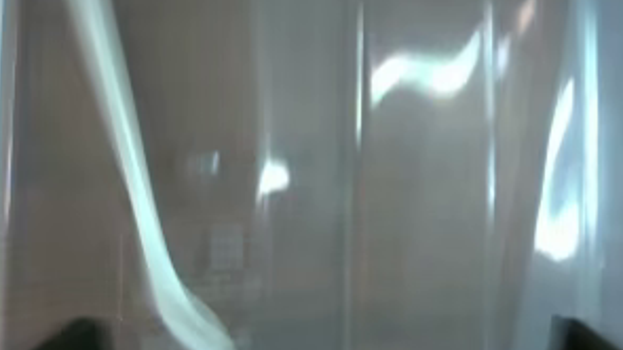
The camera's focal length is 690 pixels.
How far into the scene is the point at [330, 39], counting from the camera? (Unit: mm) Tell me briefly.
Maybe 239 millimeters.
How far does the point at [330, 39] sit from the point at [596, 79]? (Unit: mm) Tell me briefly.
Just about 130 millimeters.
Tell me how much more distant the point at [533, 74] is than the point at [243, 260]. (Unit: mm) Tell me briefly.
Close to 50 millimeters.
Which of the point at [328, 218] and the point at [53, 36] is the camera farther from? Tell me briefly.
My answer is the point at [328, 218].
